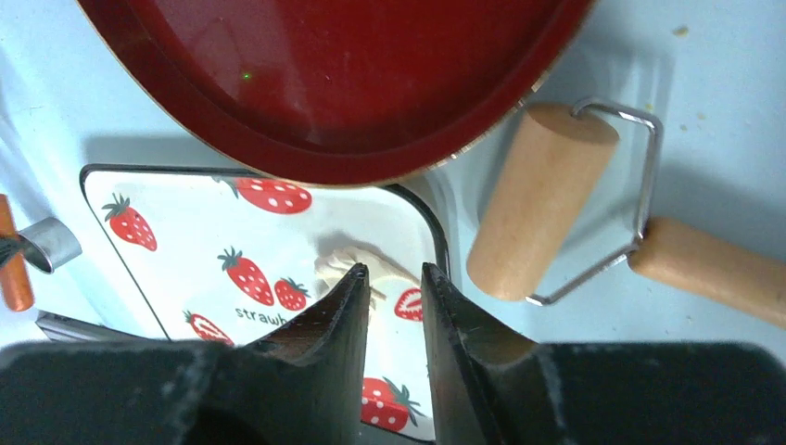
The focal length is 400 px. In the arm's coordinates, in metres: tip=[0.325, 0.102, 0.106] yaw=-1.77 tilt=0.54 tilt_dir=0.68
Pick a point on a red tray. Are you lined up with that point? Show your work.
Red tray: pixel (336, 90)
Spot straight below the gripper: (465, 174)
Error right in the picture ~ -0.076 m
Error up in the picture ~ 0.040 m
Picture right, in the arm's axes = (cos(yaw), sin(yaw)) = (cos(-1.77), sin(-1.77)) = (-0.198, -0.980)
Picture up, in the arm's axes = (-sin(yaw), cos(yaw)) = (0.980, -0.198)
Move = error right * picture right + error up * picture up = -0.076 * (-0.198, -0.980) + 0.040 * (0.980, -0.198) = (0.054, 0.067) m
Goal = tip + move = (0.325, 0.102) + (0.054, 0.067) = (0.379, 0.169) m
Distance to move = sqrt(0.054**2 + 0.067**2) = 0.086 m
Lined up (within 0.02 m)? 0.086 >= 0.02, so no
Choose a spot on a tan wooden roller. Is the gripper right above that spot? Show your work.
Tan wooden roller: pixel (564, 147)
Spot straight below the gripper: (465, 174)
Error right in the picture ~ 0.048 m
Error up in the picture ~ 0.036 m
Picture right, in the arm's axes = (cos(yaw), sin(yaw)) = (cos(-1.77), sin(-1.77)) = (-0.198, -0.980)
Picture up, in the arm's axes = (-sin(yaw), cos(yaw)) = (0.980, -0.198)
Move = error right * picture right + error up * picture up = 0.048 * (-0.198, -0.980) + 0.036 * (0.980, -0.198) = (0.026, -0.054) m
Goal = tip + move = (0.325, 0.102) + (0.026, -0.054) = (0.351, 0.048) m
Distance to move = sqrt(0.026**2 + (-0.054)**2) = 0.060 m
Lined up (within 0.02 m)? 0.060 >= 0.02, so no
